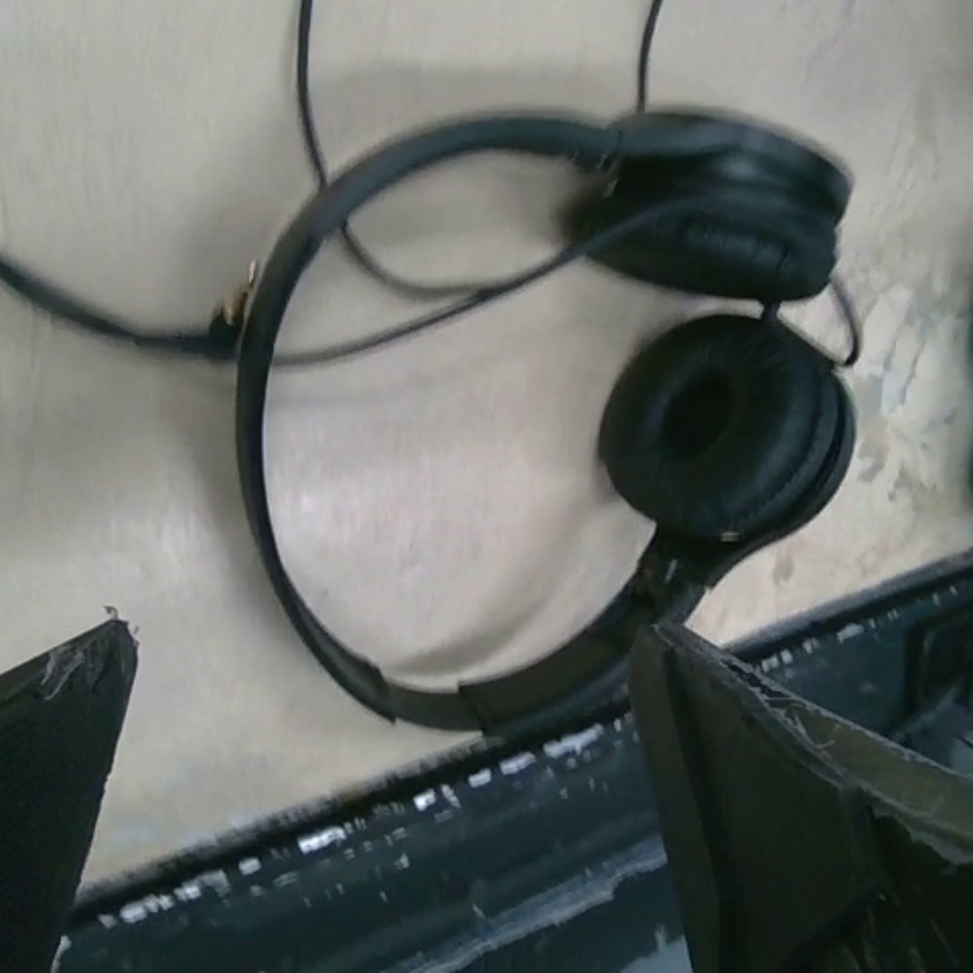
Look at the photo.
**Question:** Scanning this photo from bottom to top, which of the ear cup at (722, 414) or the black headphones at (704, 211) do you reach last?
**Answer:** The black headphones

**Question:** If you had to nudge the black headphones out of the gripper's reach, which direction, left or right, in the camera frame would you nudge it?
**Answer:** Right

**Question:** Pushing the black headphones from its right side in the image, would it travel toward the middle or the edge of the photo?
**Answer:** The middle

